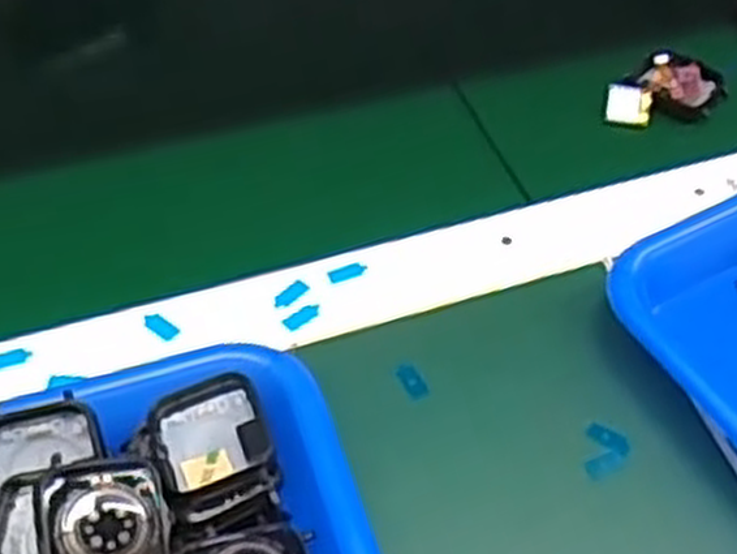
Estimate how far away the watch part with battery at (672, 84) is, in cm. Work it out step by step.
Endpoints: (605, 101), (725, 86)
True size ≈ 6.2 cm
Apparent size = √((725 - 605)² + (101 - 86)²) = 121 px
Focal length ≈ 1040 px
Distance from the camera = focal length · true size / apparent size = 1040 · 6.2 / 121 = 53.3 cm
